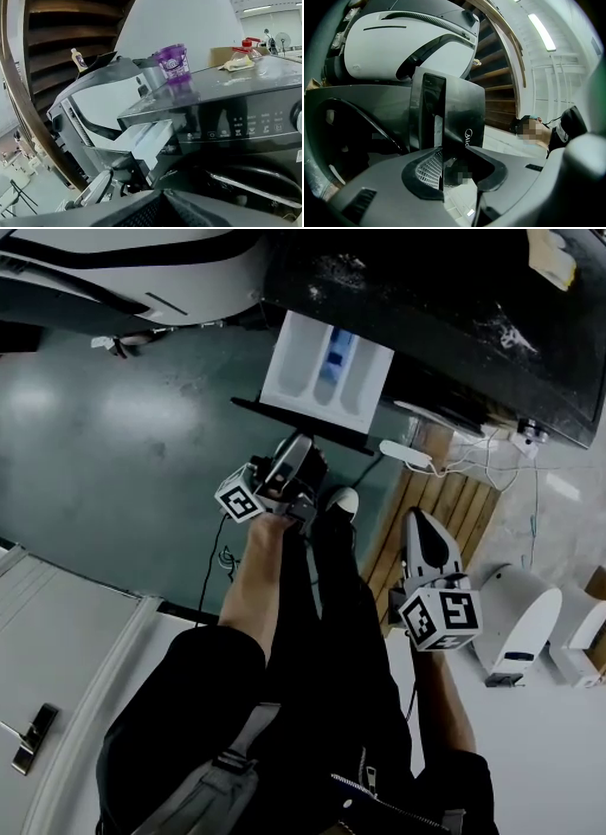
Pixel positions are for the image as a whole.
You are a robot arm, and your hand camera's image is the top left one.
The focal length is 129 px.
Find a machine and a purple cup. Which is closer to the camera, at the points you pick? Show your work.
Machine: at (263, 123), depth ~ 21.4 cm
Purple cup: at (172, 62), depth ~ 59.1 cm
Depths: 21.4 < 59.1
Closer to the camera: machine
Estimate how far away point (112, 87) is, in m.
0.594
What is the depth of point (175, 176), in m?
0.352
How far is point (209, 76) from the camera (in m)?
0.454
